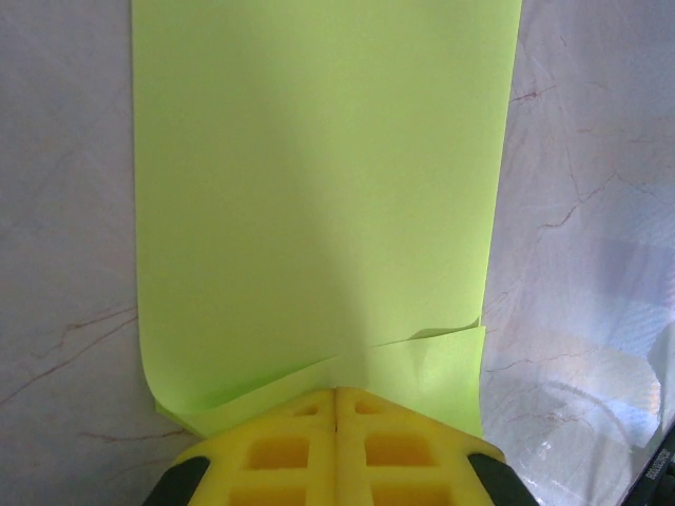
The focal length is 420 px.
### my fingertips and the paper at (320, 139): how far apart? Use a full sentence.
From the end effector fingertips to the paper at (320, 139) it is 5.9 centimetres.

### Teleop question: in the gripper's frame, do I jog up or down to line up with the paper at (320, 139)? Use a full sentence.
In the gripper frame, the vertical direction toward the paper at (320, 139) is up.

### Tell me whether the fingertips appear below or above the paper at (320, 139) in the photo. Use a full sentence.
In the photo, the fingertips are below the paper at (320, 139).

